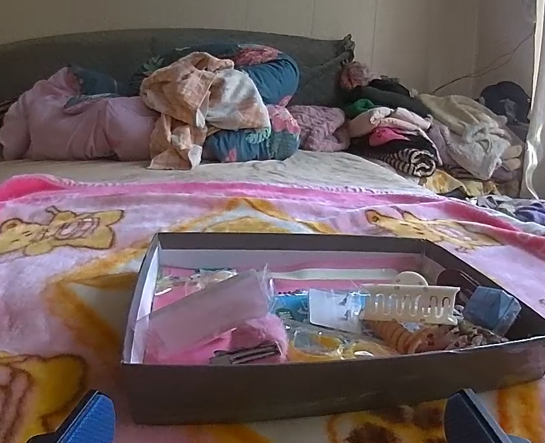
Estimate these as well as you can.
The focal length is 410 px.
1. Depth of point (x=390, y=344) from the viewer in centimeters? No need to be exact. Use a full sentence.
In this image, the depth of point (x=390, y=344) is roughly 27 cm.
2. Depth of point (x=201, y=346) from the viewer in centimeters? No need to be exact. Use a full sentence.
In this image, the depth of point (x=201, y=346) is roughly 26 cm.
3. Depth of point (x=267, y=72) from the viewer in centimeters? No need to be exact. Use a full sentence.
In this image, the depth of point (x=267, y=72) is roughly 145 cm.
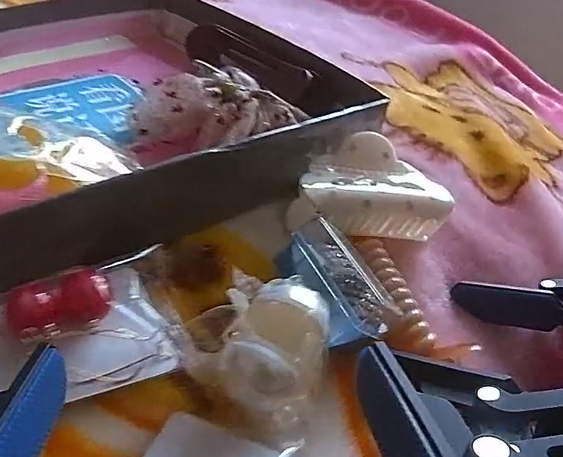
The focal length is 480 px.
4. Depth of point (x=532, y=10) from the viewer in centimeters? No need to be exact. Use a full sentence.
In this image, the depth of point (x=532, y=10) is roughly 135 cm.
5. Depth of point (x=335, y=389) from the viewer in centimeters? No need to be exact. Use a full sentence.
In this image, the depth of point (x=335, y=389) is roughly 16 cm.
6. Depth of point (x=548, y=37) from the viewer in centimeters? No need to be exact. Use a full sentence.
In this image, the depth of point (x=548, y=37) is roughly 135 cm.
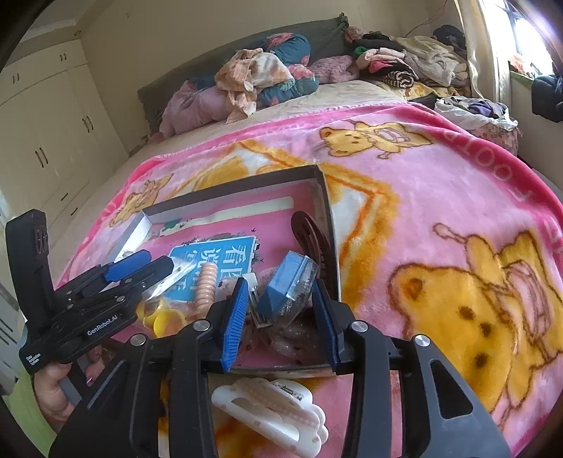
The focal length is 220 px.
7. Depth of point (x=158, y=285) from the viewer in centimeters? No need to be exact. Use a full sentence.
In this image, the depth of point (x=158, y=285) is roughly 19 cm.
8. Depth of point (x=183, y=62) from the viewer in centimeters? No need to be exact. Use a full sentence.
In this image, the depth of point (x=183, y=62) is roughly 154 cm.
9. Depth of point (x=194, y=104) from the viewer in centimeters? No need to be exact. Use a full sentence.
In this image, the depth of point (x=194, y=104) is roughly 106 cm.
